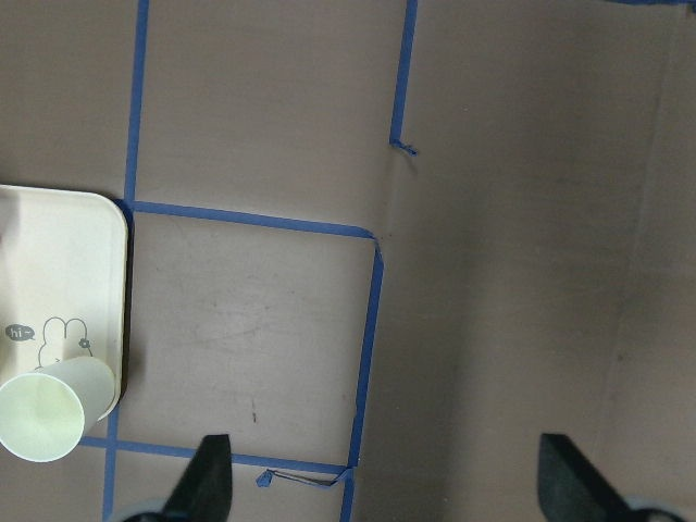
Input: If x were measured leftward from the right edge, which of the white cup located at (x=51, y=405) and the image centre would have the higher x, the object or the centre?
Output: The object
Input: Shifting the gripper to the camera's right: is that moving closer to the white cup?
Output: No
